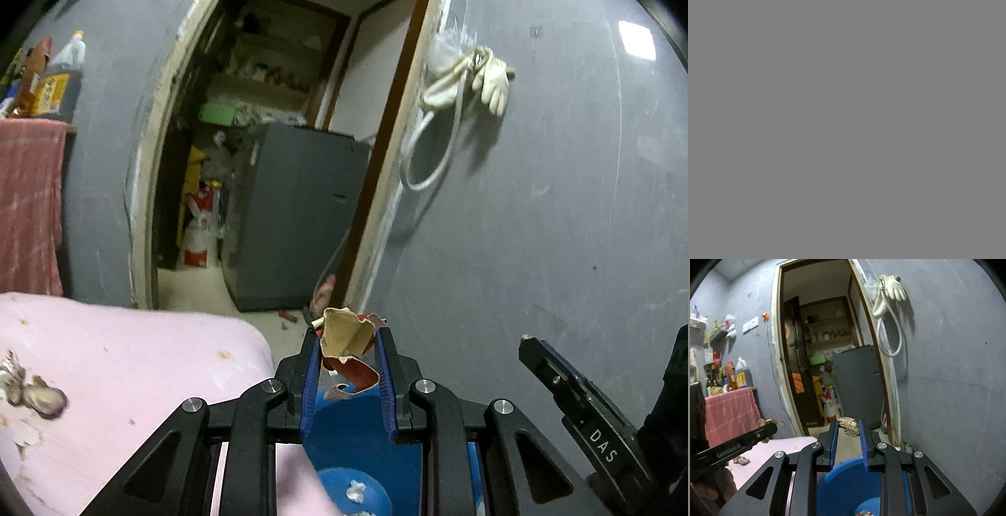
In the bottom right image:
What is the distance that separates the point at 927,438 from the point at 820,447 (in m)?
0.79

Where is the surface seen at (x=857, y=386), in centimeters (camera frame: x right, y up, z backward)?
(10.4, 3.7, -114.7)

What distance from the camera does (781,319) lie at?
73.5cm

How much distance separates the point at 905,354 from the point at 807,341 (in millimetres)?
1668

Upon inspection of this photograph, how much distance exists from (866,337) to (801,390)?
1.15 m

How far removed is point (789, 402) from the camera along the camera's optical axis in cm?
75.9

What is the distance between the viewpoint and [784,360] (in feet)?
2.52

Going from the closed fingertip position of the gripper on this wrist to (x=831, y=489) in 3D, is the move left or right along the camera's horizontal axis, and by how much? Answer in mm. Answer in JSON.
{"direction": "left", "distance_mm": 46}

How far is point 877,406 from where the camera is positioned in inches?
47.05

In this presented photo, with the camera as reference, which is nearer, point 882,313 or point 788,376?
point 882,313

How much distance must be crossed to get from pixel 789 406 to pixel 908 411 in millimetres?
851

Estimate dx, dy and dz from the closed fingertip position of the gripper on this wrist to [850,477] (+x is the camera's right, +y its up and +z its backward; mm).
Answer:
(12, -242, -189)

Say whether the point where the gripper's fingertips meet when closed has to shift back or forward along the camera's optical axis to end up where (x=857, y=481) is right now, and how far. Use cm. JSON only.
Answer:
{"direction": "forward", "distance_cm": 19.8}

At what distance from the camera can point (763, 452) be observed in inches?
11.36

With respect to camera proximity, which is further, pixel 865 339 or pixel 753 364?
pixel 865 339

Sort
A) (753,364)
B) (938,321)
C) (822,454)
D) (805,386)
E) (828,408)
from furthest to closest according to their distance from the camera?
(828,408), (805,386), (753,364), (938,321), (822,454)

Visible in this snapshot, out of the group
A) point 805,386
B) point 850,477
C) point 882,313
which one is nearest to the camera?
point 850,477

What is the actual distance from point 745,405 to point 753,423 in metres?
0.13

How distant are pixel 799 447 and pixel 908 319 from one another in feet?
2.63

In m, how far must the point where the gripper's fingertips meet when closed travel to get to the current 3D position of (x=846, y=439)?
1.19

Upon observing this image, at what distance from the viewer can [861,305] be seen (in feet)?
4.35

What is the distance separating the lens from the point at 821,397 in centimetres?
170.2

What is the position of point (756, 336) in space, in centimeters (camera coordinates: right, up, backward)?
(-67.5, 40.6, -65.5)

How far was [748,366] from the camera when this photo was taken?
0.68m

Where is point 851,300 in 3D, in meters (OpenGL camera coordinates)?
(0.078, 1.552, -1.693)

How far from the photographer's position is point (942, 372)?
0.42 metres

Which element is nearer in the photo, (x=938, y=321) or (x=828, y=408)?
(x=938, y=321)
